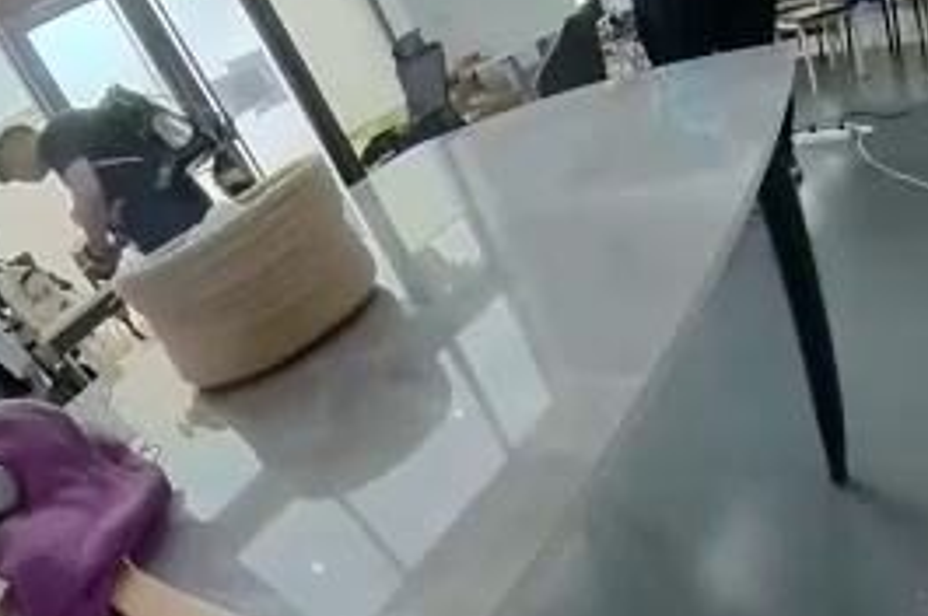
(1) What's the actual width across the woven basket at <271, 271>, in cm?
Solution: roughly 8.7 cm
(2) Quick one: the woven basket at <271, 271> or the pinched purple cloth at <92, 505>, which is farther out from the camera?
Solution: the woven basket
